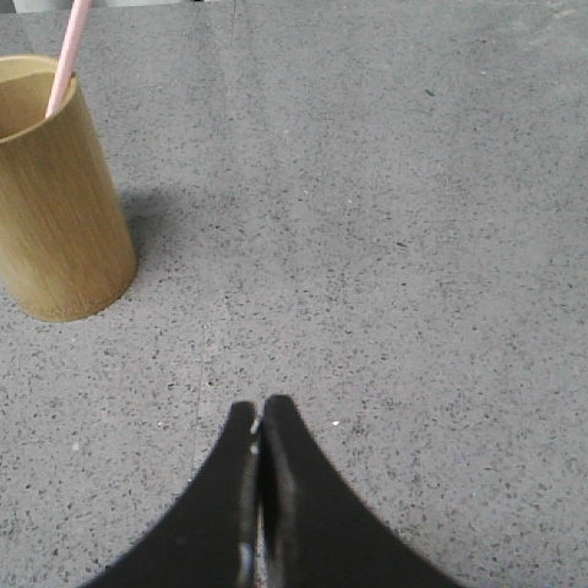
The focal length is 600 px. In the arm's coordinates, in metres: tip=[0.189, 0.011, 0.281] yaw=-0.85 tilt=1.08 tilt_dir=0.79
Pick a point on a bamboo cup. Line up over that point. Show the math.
Bamboo cup: pixel (23, 177)
Where the gripper would land: below the image
Error right in the image ≈ -0.120 m
Error up in the image ≈ 0.167 m
Image right, in the arm's axes = (cos(yaw), sin(yaw)) = (cos(-0.85), sin(-0.85)) = (0.660, -0.751)
Image up, in the arm's axes = (-sin(yaw), cos(yaw)) = (0.751, 0.660)
Move = error right × image right + error up × image up = -0.120 × (0.660, -0.751) + 0.167 × (0.751, 0.660) = (0.046, 0.200) m
Goal = tip + move = (0.189, 0.011) + (0.046, 0.200) = (0.235, 0.211) m
Distance to move = √(0.046² + 0.200²) = 0.205 m
Already lined up (within 0.02 m)? 0.205 ≥ 0.02, so no
